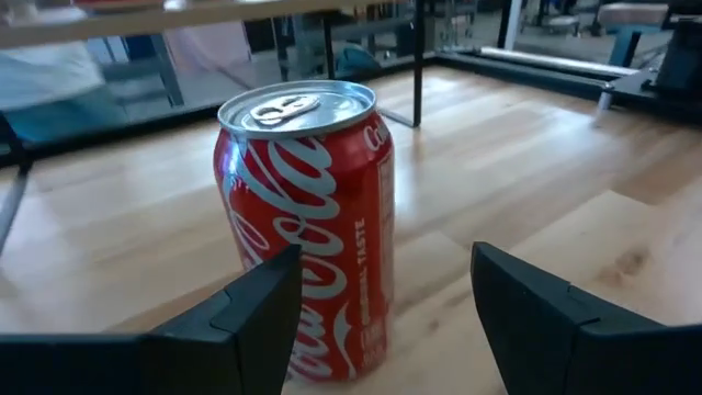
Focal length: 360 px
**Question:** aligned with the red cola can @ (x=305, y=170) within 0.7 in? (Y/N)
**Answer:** N

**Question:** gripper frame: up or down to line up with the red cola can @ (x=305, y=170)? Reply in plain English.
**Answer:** To aim directly at the red cola can @ (x=305, y=170), the end effector must shift, in its own frame, up.

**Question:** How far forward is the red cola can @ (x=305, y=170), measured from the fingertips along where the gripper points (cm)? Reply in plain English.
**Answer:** Along the tool axis, the red cola can @ (x=305, y=170) sits beyond the tool tip by 0.6 cm.

